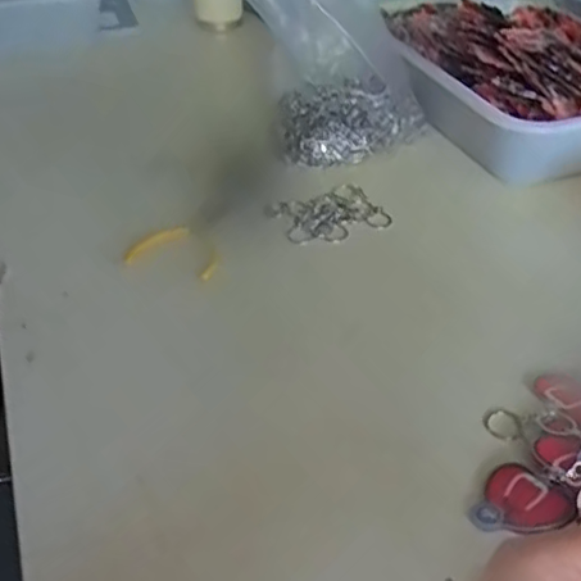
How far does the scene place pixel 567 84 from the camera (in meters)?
0.707

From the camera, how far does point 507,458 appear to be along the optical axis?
43.8 centimetres

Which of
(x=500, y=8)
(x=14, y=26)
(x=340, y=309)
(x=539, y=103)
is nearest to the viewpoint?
(x=340, y=309)

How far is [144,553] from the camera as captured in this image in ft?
1.313

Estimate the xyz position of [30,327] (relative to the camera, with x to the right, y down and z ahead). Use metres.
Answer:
(-0.198, 0.029, 0.549)

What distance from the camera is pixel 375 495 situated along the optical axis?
438 mm

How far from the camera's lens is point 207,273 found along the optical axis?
1.910 ft

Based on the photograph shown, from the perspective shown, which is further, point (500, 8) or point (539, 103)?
point (500, 8)

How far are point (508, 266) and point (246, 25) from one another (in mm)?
589

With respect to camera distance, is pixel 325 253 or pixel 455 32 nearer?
pixel 325 253

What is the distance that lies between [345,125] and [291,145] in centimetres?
6.0

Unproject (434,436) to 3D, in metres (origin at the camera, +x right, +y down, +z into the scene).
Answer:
(0.093, 0.095, 0.459)

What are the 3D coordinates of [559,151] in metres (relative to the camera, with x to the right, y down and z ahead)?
(0.252, -0.129, 0.680)

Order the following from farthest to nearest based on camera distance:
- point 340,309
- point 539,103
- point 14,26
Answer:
point 14,26, point 539,103, point 340,309

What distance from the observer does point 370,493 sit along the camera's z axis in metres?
0.439

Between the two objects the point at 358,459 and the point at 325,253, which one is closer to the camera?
the point at 358,459

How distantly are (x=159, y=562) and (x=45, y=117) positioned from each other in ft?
1.918

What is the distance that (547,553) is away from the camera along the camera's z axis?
210 millimetres

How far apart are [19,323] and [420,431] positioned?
31.0 cm

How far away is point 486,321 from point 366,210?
0.528 feet

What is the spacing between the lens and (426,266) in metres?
0.633

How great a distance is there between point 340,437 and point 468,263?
0.822 feet

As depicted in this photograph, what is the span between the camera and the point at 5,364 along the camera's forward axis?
50.1cm
